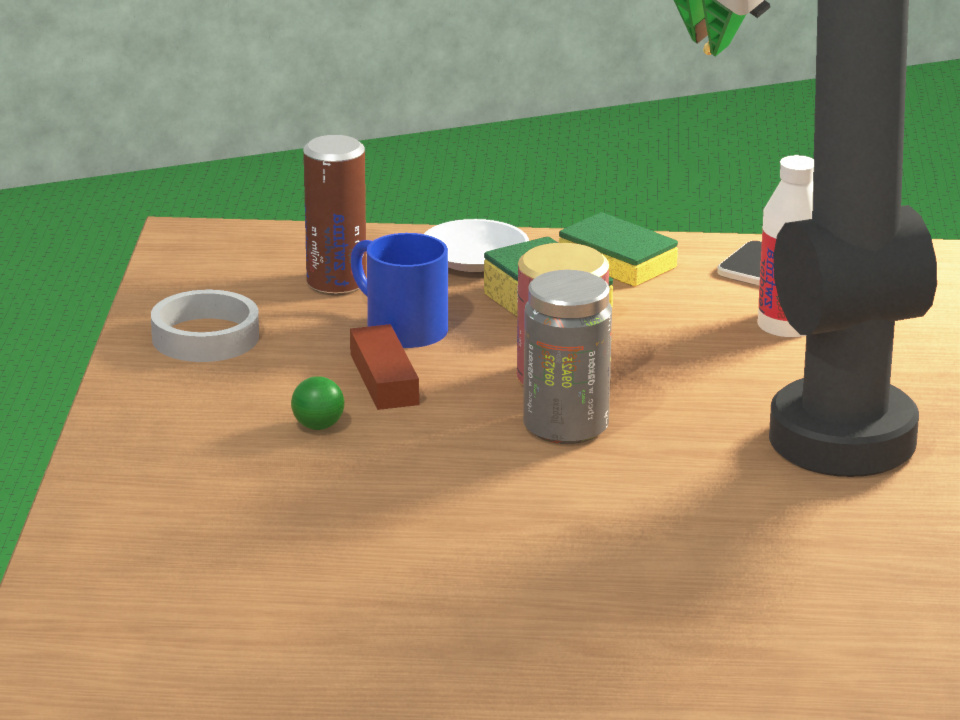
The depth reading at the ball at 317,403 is 2.30 meters.
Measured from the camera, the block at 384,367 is 2.37 meters away.
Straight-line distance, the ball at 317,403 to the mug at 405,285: 0.18 meters.
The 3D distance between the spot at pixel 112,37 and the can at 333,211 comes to 2.46 meters.
